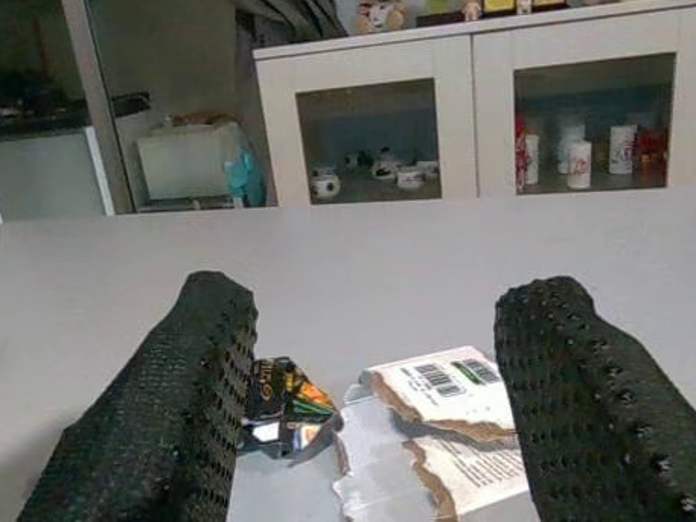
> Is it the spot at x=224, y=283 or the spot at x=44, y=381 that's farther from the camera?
spot at x=44, y=381
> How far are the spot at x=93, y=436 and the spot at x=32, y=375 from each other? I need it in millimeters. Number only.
383
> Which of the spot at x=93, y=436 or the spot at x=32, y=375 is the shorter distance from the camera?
spot at x=93, y=436
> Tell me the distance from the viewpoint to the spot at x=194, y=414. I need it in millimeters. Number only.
65
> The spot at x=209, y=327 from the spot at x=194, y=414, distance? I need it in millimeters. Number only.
16
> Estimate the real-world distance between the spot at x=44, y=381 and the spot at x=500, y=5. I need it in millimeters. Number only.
1024
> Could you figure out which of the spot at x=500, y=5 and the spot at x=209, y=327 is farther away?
spot at x=500, y=5
